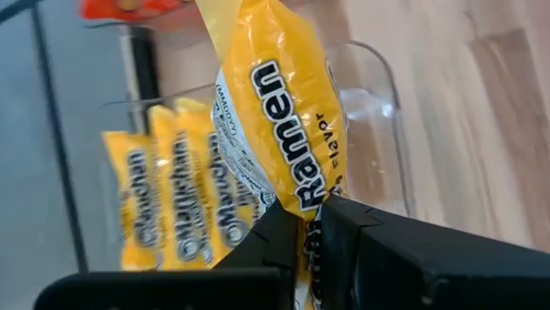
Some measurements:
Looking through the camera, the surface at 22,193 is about one thousand four hundred twenty-six millimetres away.
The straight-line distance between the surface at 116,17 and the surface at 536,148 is three hundred seventy-six millimetres.
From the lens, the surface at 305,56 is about ninety-three millimetres away.
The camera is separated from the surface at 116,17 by two hundred ninety-three millimetres.
